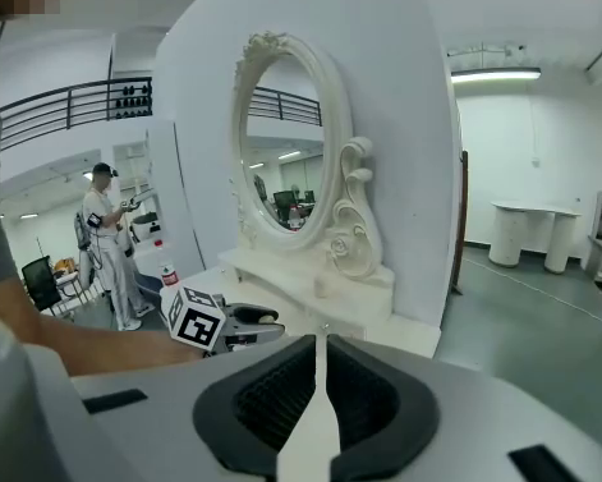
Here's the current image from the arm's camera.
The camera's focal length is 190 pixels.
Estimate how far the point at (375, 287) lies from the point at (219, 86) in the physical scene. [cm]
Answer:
109.5 cm
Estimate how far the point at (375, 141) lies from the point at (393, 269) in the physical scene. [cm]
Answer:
28.9 cm
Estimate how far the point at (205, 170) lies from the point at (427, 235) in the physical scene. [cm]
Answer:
125.8 cm
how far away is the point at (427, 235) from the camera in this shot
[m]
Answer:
0.347 m
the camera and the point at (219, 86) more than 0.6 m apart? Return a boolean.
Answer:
true
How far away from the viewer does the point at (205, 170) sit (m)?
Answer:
1.147 m
